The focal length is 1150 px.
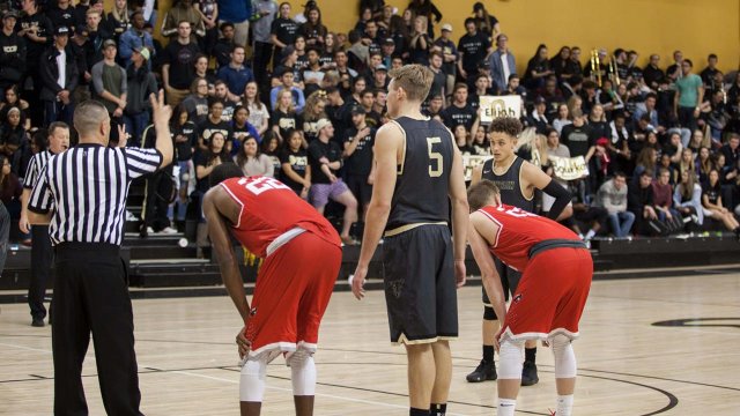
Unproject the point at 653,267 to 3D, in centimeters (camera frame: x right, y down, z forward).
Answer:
(547, 115, 2217)

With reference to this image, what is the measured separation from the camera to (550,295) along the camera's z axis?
259 inches

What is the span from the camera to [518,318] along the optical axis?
21.6ft

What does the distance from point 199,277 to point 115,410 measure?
34.8 feet

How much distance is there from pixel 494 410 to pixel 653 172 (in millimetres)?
15664

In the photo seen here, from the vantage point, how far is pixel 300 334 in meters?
6.02

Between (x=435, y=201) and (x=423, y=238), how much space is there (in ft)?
0.78

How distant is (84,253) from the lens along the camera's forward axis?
5.95 m

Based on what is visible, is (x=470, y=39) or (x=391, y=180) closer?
(x=391, y=180)

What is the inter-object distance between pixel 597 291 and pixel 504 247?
34.6ft

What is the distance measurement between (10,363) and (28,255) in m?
6.24

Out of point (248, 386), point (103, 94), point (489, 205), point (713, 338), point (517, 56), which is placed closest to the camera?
point (248, 386)

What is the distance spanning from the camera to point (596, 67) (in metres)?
27.2

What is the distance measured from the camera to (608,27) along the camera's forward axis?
29.5 metres

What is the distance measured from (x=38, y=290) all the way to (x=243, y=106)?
607 centimetres

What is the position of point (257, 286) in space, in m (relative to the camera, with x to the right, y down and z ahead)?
(-0.58, 0.40, 5.92)

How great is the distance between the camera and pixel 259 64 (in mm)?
20703

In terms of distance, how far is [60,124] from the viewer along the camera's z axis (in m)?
10.4

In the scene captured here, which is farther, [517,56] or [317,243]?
[517,56]

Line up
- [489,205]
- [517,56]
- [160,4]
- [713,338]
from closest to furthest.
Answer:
[489,205], [713,338], [160,4], [517,56]

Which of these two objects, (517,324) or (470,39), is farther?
(470,39)

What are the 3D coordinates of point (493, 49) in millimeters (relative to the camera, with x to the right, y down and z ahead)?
(2566, -3313, 24000)

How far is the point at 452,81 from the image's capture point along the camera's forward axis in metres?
22.0
